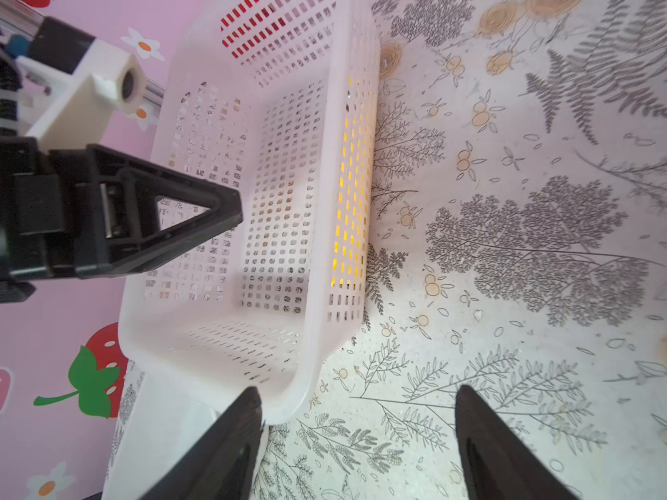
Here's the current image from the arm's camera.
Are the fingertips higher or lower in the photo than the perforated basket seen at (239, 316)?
lower
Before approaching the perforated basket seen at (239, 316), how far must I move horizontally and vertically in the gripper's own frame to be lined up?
5.4 inches left and 5.3 inches down
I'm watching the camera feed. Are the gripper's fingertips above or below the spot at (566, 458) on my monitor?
above
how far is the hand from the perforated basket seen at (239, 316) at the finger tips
10.9 inches
